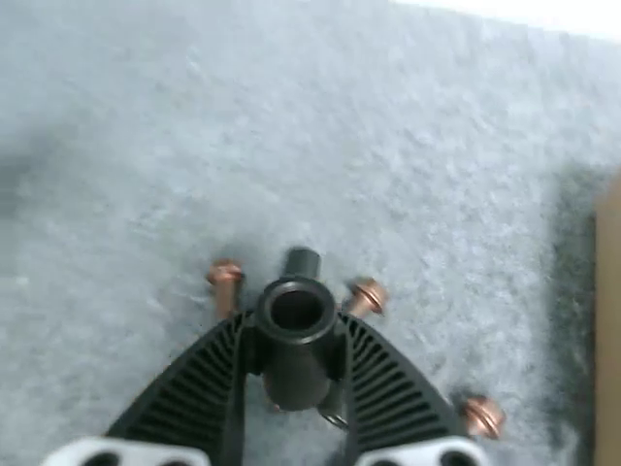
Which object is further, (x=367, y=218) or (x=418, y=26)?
(x=418, y=26)

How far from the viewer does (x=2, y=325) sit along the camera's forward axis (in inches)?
8.88

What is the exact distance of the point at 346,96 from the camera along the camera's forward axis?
31.4cm

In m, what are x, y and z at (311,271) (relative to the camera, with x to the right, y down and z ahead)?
(-0.005, 0.019, 0.219)

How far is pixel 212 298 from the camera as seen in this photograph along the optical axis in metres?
0.23

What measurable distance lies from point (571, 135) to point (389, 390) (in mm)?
254

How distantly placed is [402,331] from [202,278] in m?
0.11

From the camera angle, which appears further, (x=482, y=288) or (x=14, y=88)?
(x=14, y=88)

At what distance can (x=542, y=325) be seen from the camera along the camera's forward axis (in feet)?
0.68

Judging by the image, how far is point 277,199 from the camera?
0.26m

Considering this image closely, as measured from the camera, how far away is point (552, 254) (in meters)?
0.23

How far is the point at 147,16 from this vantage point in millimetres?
397

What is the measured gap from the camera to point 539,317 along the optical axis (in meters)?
0.21

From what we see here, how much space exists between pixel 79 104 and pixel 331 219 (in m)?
0.22

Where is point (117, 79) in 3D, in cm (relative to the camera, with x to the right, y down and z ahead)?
(-16.0, -12.1, 34.5)

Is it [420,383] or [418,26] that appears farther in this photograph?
[418,26]

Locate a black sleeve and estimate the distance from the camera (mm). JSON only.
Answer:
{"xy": [294, 313], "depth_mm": 118}

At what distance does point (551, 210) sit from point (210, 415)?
22.5 centimetres
